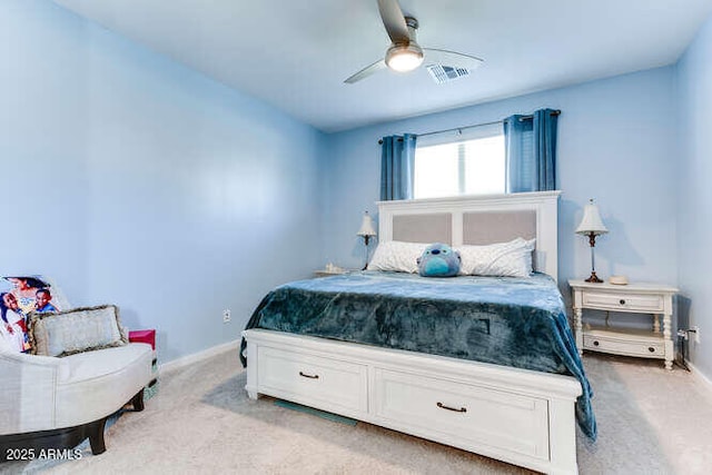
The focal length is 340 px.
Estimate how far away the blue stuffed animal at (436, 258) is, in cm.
292.1
